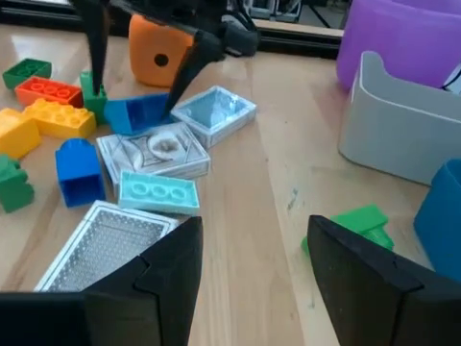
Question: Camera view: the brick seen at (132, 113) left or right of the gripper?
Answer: left

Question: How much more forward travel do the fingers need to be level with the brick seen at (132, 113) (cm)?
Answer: 20.6

